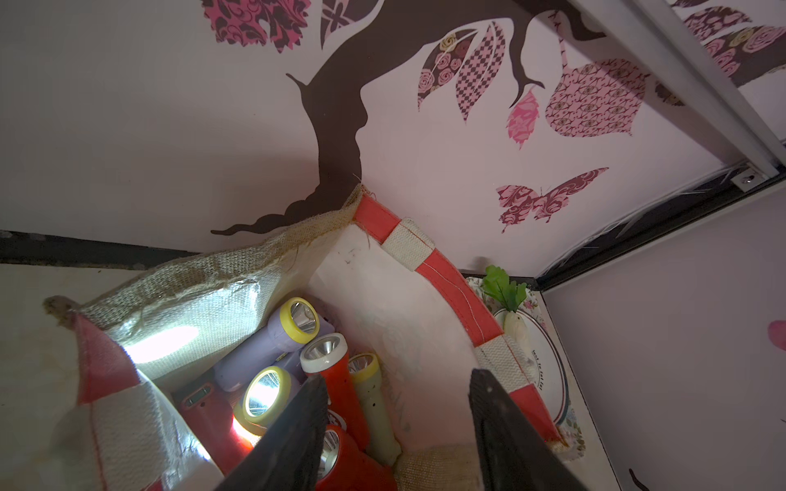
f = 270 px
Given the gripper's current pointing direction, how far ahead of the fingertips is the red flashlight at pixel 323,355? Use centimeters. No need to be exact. approximately 13 centimeters
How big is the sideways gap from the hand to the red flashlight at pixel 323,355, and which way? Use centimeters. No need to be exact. left by 7 centimeters
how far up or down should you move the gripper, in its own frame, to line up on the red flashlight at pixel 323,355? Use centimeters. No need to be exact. down by 14 centimeters
